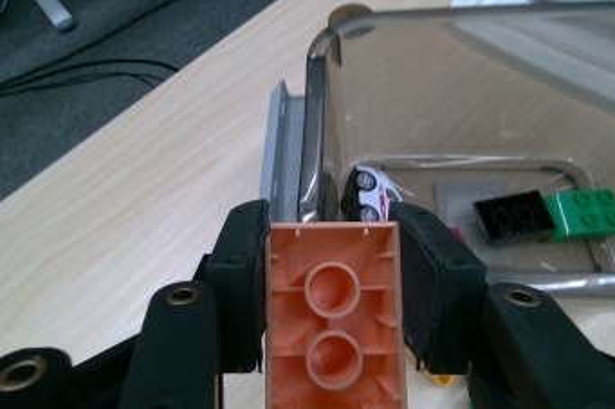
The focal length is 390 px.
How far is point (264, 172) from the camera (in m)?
0.209
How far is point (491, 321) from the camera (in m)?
0.068
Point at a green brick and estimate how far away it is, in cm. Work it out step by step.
Pixel: (587, 213)
Edge pixels: (584, 192), (587, 239)
Size in the image = sqrt((587 - 584)**2 + (239 - 192)**2) = 47 px
Physical size ~ 3.4 cm
Depth = focal length * physical size / size in the image = 390 * 3.4 / 47 = 28.2 cm
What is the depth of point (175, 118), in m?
0.379
